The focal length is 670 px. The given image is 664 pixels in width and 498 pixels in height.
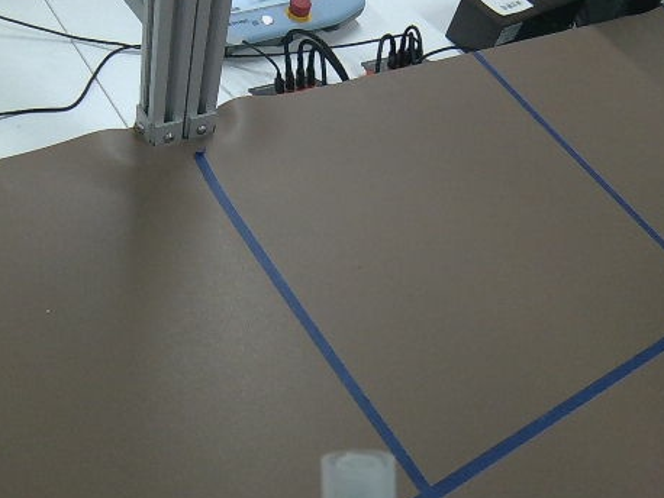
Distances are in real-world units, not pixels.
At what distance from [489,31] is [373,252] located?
0.537 meters

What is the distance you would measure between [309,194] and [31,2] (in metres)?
0.496

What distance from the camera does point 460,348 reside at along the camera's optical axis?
1.814 ft

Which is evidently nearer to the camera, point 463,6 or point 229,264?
point 229,264

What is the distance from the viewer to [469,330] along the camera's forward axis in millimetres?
567

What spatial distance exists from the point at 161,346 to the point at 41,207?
0.157 metres

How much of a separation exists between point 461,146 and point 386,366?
293mm

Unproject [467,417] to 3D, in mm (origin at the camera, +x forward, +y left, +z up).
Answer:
(513, -104, -130)

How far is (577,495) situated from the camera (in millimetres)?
496

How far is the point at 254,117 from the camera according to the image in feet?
2.167

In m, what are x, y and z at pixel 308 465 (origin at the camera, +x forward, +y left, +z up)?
(0.457, 0.016, -0.150)

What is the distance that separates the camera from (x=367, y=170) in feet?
2.158

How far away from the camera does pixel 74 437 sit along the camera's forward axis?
42.7cm

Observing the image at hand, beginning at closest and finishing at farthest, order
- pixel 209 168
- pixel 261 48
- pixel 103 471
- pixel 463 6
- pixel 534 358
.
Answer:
pixel 103 471
pixel 534 358
pixel 209 168
pixel 261 48
pixel 463 6

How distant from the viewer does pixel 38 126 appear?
0.725 meters

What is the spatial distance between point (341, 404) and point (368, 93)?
37.1 cm

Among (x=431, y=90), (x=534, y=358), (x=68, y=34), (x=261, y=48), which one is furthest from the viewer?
(x=261, y=48)

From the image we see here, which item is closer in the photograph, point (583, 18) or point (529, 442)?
point (529, 442)

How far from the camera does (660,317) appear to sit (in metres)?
0.636

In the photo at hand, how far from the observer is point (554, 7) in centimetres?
104.0

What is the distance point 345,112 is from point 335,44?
0.287 m

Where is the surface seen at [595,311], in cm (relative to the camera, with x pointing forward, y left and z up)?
(61.8, -23.9, -5.8)

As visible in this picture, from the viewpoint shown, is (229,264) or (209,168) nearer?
(229,264)
